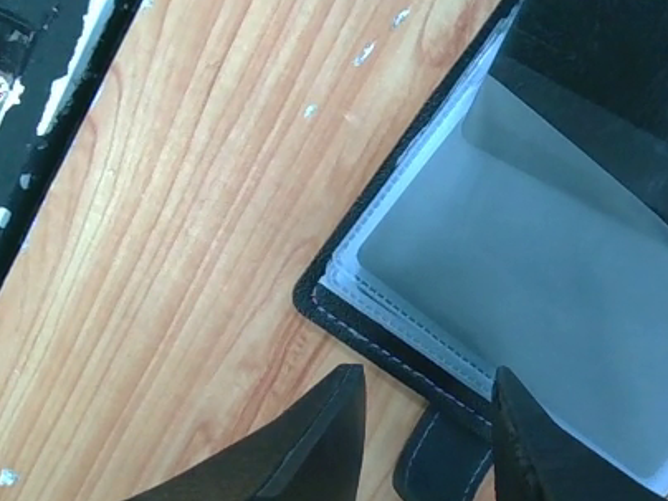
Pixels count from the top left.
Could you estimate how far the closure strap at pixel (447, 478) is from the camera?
16.3 centimetres
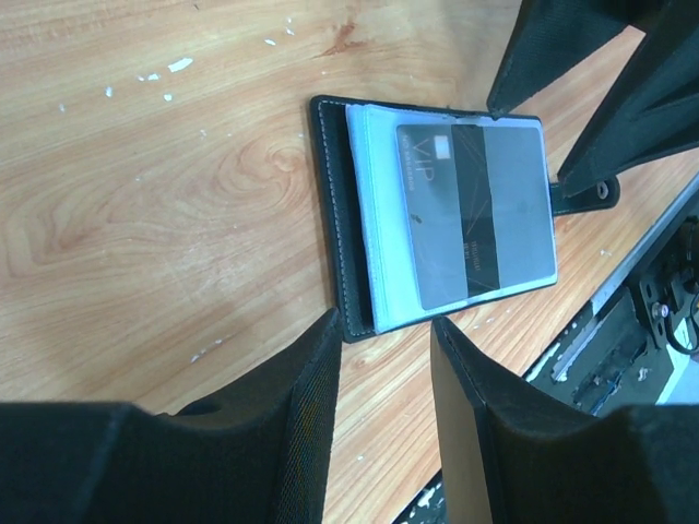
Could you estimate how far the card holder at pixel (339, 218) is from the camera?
19.6 centimetres
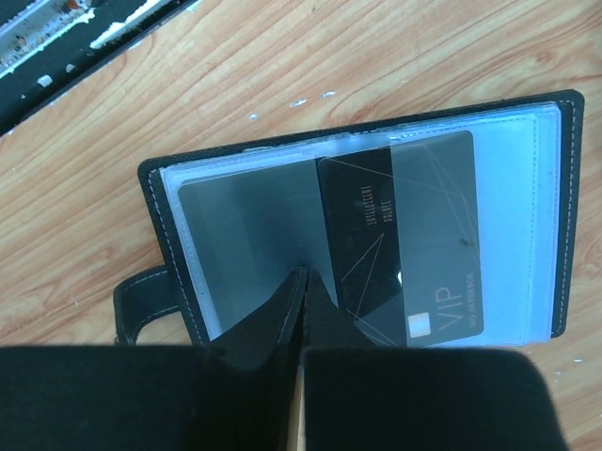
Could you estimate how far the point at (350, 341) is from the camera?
8.1 centimetres
